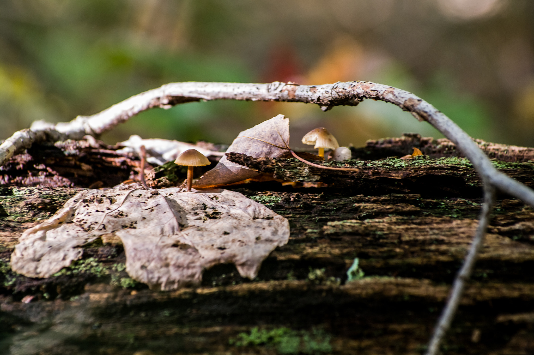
Operator: How much distance separates the camera from the small mushroom seen at (192, 163)?
Robot: 15.4 centimeters from the camera.
Operator: How much distance separates the camera from the dry curled leaf seen at (156, 233)?
Robot: 11.7 centimeters from the camera.
Operator: How much distance separates the camera from the point at (413, 264)?
Robot: 10.7 centimeters from the camera.
Operator: How much distance separates the camera from the point at (237, 184)?
Robot: 15.6 centimeters from the camera.
Operator: How much distance separates the camera from the point at (56, 241)?
Robot: 11.6 centimeters from the camera.
Operator: How much distance separates the camera from the point at (434, 304)?
Robot: 9.8 centimeters from the camera.
Operator: Distance of the small mushroom seen at (192, 163) relative to the dry curled leaf seen at (156, 233)?
Robot: Roughly 4.4 centimeters.
